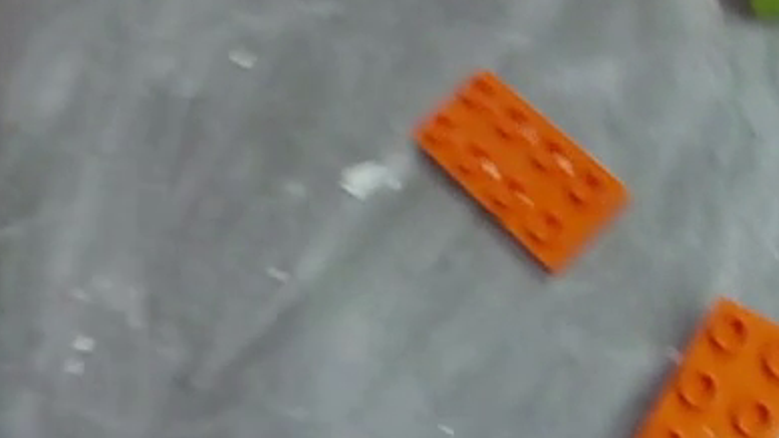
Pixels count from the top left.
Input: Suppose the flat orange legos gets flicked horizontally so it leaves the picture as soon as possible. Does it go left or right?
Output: right
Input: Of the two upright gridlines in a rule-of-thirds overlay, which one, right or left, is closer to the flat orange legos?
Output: right
